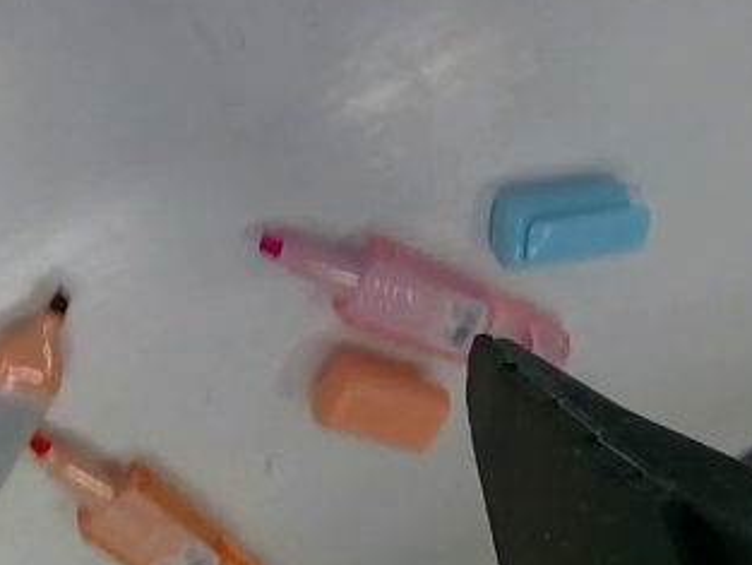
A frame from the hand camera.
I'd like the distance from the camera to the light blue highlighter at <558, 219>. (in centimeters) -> 27.4 centimeters
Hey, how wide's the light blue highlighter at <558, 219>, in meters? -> 0.024 meters
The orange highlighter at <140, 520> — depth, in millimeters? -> 282 millimeters
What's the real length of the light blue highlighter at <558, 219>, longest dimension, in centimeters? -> 4.7 centimeters
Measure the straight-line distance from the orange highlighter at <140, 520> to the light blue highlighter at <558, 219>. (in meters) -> 0.152 meters
